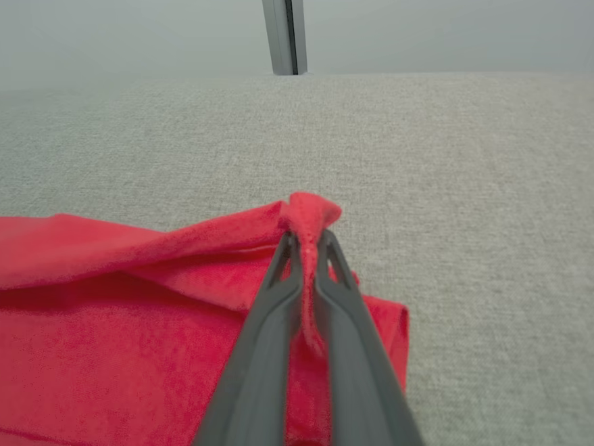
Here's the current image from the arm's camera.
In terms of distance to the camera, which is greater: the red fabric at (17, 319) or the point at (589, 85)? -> The point at (589, 85).
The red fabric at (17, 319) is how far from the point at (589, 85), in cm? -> 41.1 cm.
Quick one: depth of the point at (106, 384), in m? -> 0.113 m.
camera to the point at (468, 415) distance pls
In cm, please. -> 10.5 cm.
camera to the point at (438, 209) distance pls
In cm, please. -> 16.5 cm.
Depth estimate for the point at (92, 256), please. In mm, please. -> 128 mm.
